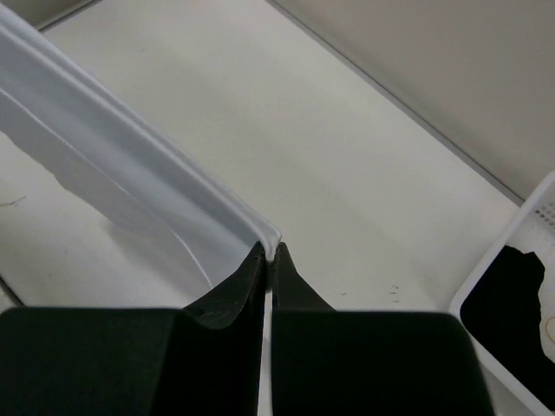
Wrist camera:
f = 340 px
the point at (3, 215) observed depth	53.0 centimeters
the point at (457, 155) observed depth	66.2 centimeters
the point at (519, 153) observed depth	58.7 centimeters
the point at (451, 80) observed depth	57.8 centimeters
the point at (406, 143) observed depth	65.8 centimeters
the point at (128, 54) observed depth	65.9 centimeters
